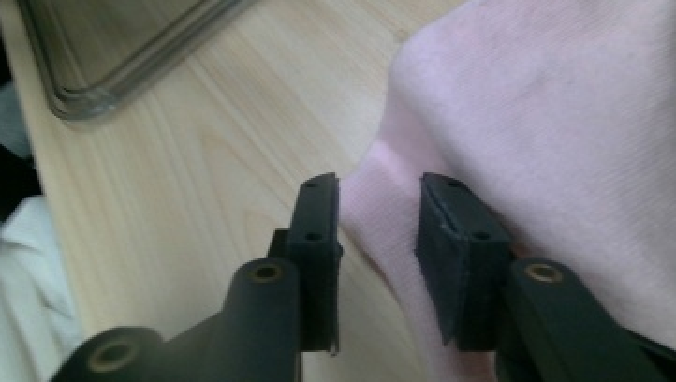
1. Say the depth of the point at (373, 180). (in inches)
4.2 inches
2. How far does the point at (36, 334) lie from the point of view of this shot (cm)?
23.0 centimeters
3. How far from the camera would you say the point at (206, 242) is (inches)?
5.4 inches
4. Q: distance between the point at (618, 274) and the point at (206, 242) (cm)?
11.5 centimeters
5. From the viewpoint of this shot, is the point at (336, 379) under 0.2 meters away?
yes
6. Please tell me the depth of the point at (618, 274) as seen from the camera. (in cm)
7.3 centimeters
